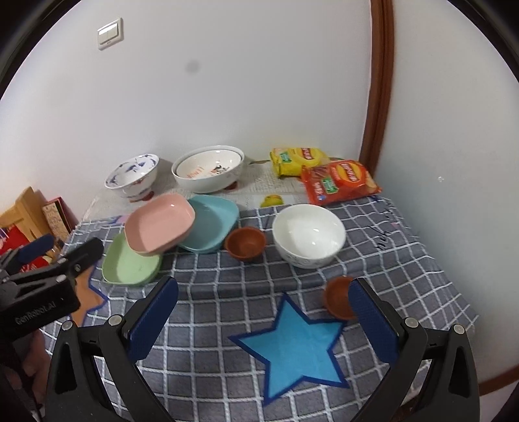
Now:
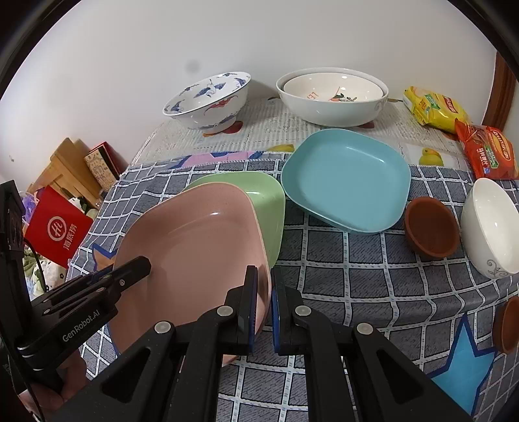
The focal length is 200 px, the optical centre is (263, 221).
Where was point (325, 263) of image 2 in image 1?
[184, 269]
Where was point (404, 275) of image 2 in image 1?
[228, 272]
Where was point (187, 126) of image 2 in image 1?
[119, 195]
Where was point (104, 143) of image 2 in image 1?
[59, 198]
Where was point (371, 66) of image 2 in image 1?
[244, 139]
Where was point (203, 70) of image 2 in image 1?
[131, 150]
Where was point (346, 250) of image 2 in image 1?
[196, 262]
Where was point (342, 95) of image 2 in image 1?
[220, 166]
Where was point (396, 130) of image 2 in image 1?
[253, 186]
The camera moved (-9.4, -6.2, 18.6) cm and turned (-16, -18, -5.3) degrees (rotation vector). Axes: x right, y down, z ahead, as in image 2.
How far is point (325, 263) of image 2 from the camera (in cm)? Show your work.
In image 1: (184, 269)
Lens distortion: too large to triangulate
Depth: about 18.6 cm
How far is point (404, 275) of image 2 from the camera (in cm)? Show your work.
In image 1: (228, 272)
Lens distortion: too large to triangulate
Depth: about 15.6 cm
